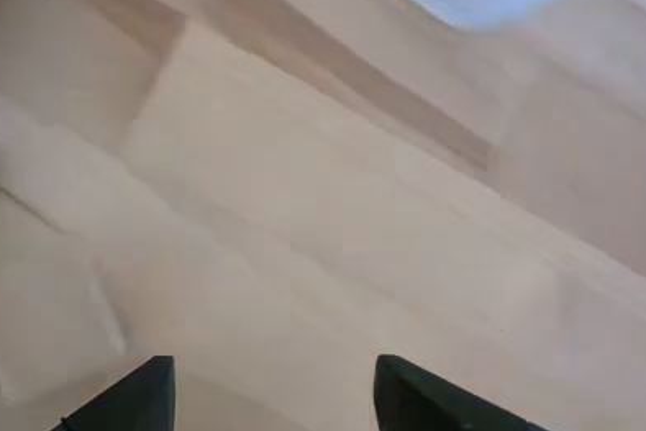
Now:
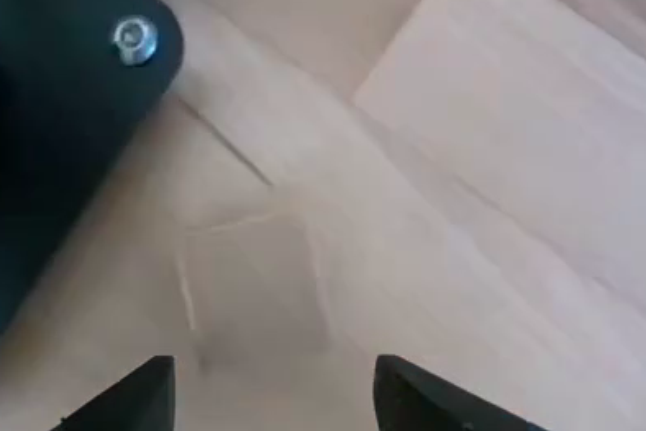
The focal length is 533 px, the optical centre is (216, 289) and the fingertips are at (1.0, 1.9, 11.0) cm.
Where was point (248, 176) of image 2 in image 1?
[38, 225]
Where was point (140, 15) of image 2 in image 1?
out of view
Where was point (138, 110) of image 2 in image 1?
out of view
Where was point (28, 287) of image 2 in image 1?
out of view
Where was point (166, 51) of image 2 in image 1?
out of view
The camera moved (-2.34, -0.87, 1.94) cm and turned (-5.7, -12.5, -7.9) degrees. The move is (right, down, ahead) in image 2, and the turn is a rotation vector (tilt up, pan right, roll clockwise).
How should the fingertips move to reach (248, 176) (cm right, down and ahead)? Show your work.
Match in image 1: (38, 225)
Lens distortion: small
Corrected for the turn = (38, 225) rotated by (5.7, 12.5, 7.9) degrees = (172, 159)
Shift in x = 172 - 248 = -76 px
Pixels from centre = 172 - 216 = -44 px
Depth = (focal length · move right - pixels from centre · move ahead) / shift = (533 · (-2.34) - (-44) · 1.94) / (-76) = (-1247.22 - (-85.36)) / (-76) = -1161.86 / (-76) = 15.3 cm
Right of the camera = (x - centre x) · depth / focal length = (248 - 216) · 15.3 / 533 = 0.9 cm
Down from the camera = (y - centre y) · depth / focal length = (176 - 289) · 15.3 / 533 = -3.2 cm
Offset = (right, down, depth) - fingertips = (0.9, -3.2, 15.3) - (1.0, 1.9, 11.0) = (-0.1, -5.1, 4.3) cm
Is that point where the fingertips would close? no
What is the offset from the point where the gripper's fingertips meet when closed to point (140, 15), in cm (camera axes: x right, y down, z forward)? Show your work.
Match in image 1: out of view, so can't triangulate
Depth by eye ≈ 11.8 cm
Right of the camera = (x - centre x) · depth / focal length = (140 - 216) · 11.8 / 533 = -1.7 cm
Down from the camera = (y - centre y) · depth / focal length = (15 - 289) · 11.8 / 533 = -6.1 cm
Offset = (right, down, depth) - fingertips = (-1.7, -6.1, 11.8) - (1.0, 1.9, 11.0) = (-2.7, -8.0, 0.8) cm
Is that point where the fingertips would close? no
